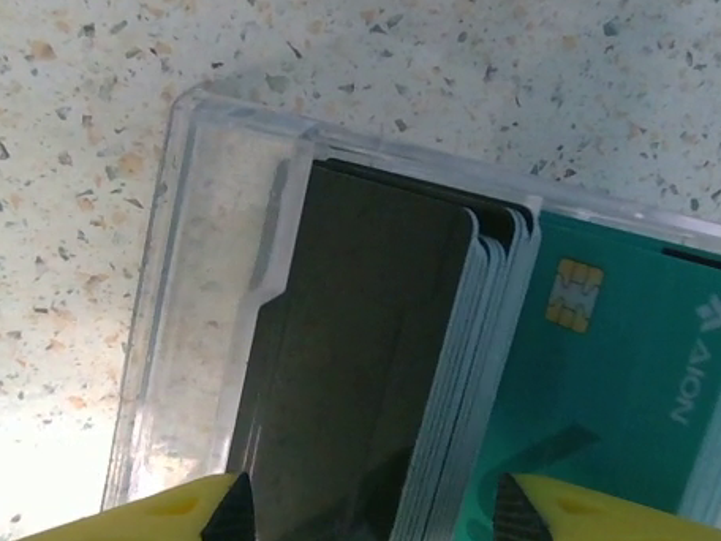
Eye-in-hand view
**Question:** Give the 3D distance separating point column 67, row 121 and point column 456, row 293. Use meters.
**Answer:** Looks like 0.082 meters.

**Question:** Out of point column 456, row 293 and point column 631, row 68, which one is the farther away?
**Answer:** Point column 631, row 68 is the more distant one.

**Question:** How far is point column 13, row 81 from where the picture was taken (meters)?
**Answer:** Around 0.112 meters.

